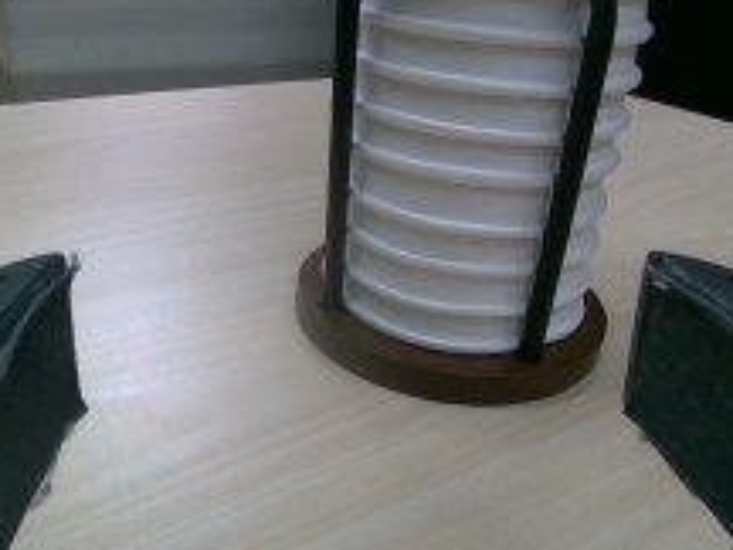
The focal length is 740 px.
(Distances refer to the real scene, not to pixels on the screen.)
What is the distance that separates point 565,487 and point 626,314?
110 millimetres

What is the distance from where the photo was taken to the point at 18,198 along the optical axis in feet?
1.084

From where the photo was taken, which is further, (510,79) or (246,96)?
(246,96)

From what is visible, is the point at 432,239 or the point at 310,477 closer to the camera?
the point at 310,477

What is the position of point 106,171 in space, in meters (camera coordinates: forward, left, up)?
(0.372, 0.136, 0.054)

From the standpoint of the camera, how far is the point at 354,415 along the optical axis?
217 mm

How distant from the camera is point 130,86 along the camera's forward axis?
1.625 m

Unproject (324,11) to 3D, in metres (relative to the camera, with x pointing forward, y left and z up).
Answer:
(1.820, 0.109, 0.658)

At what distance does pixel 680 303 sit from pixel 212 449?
13.6 cm

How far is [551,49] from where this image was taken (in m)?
0.191

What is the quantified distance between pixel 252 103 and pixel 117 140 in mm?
133

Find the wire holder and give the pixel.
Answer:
[466,130]

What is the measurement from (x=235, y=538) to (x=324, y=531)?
0.021 metres

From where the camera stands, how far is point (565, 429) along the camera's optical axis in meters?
0.223

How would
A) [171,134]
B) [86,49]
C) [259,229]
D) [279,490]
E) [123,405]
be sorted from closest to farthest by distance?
1. [279,490]
2. [123,405]
3. [259,229]
4. [171,134]
5. [86,49]

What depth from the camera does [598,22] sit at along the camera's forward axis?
184 millimetres

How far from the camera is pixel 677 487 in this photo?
206 mm

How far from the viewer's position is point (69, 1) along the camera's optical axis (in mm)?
1462
